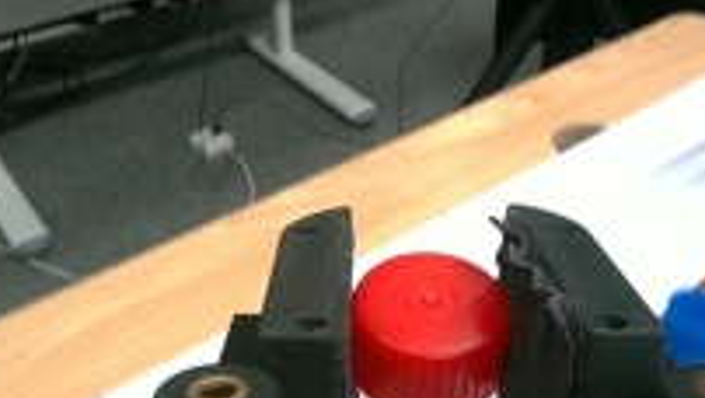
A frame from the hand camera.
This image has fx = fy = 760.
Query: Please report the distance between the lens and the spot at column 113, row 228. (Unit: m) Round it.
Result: The depth is 1.41m.
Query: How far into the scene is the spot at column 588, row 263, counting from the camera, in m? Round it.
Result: Approximately 0.09m.
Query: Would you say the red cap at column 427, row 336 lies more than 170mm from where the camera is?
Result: no
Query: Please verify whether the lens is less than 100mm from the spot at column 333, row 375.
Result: yes
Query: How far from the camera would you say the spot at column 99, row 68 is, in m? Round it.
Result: Close to 1.92m.
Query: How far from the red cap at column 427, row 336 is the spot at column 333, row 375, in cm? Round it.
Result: The distance is about 2cm.
